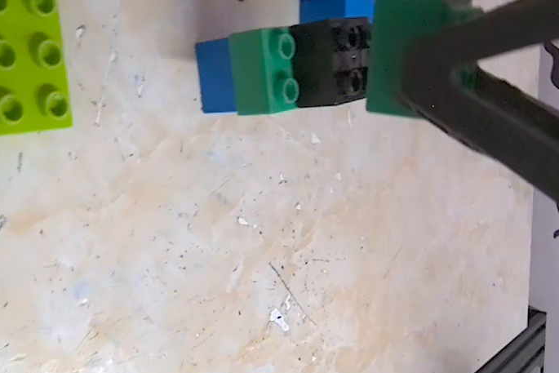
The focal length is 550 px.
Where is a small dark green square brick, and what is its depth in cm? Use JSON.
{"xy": [262, 50], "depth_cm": 21.4}
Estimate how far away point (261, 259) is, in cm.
30.7
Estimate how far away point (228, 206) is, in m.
0.285
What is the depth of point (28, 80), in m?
0.183
